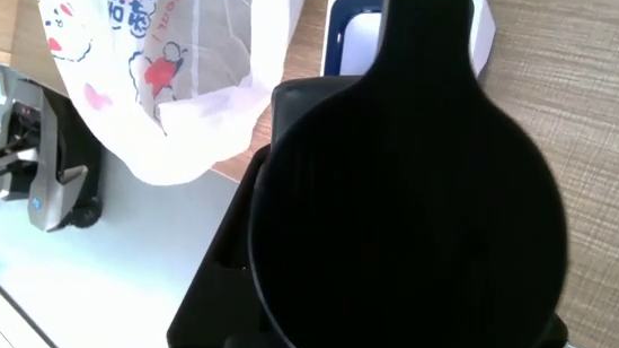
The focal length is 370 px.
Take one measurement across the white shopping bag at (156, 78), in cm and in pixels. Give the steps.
True size ≈ 17.2 cm
Opposite edges: (62, 78), (280, 78)
Size in pixels = 280 − 62 = 218 px
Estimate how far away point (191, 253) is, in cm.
131.2
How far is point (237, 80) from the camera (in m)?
0.360
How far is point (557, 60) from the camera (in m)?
0.232
